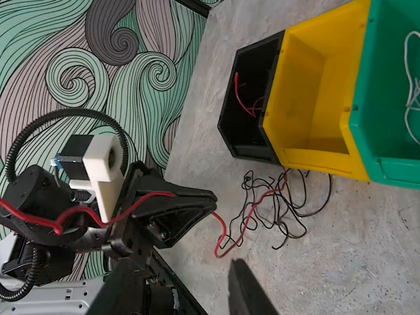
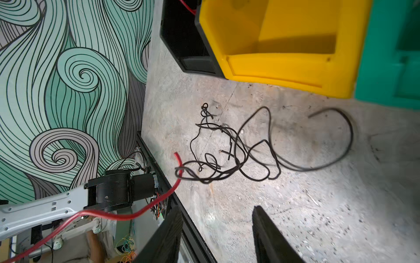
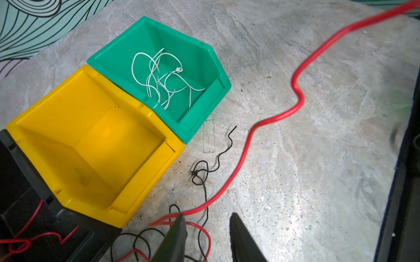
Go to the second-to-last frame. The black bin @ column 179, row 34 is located 245 millimetres from the end effector's fingertips.
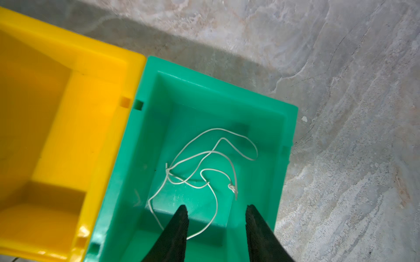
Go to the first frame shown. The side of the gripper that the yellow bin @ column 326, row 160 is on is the right.
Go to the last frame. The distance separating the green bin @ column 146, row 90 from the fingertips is 89 millimetres.
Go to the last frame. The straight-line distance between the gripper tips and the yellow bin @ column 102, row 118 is 162 millimetres.
